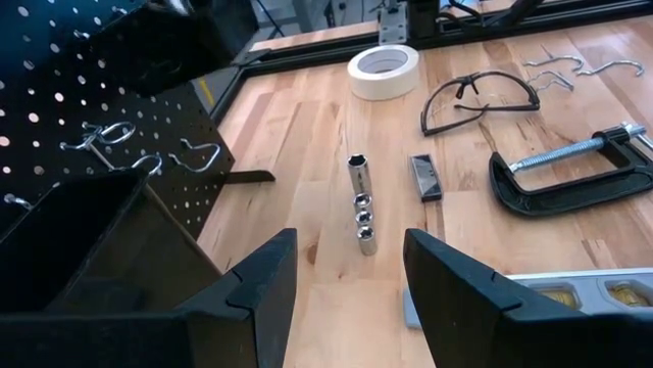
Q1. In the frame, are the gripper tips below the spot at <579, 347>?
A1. no

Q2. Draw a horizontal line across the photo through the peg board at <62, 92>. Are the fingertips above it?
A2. no

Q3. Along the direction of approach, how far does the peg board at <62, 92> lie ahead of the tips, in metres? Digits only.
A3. 0.157

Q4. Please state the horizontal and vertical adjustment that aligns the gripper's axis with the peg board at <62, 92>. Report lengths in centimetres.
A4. left: 21.0, up: 3.8

